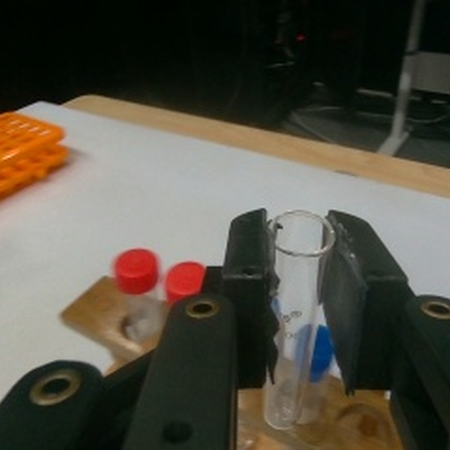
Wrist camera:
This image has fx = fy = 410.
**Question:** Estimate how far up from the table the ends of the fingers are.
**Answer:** Roughly 179 millimeters.

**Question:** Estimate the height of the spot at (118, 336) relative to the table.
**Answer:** Roughly 86 millimeters.

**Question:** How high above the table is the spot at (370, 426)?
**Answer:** Roughly 88 millimeters.

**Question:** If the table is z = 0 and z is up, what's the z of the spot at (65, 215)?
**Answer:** Roughly 0 millimeters.

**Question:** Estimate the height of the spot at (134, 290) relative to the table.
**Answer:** Roughly 124 millimeters.

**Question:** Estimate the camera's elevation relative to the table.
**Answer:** Roughly 256 millimeters.

